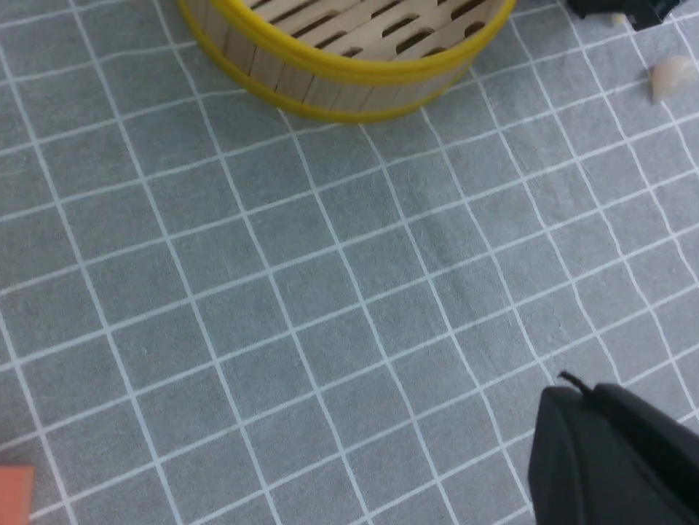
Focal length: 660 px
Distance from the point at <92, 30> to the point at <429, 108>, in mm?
About 230 mm

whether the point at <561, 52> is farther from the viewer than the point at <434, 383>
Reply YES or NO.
YES

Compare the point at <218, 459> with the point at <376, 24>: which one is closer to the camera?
The point at <218, 459>

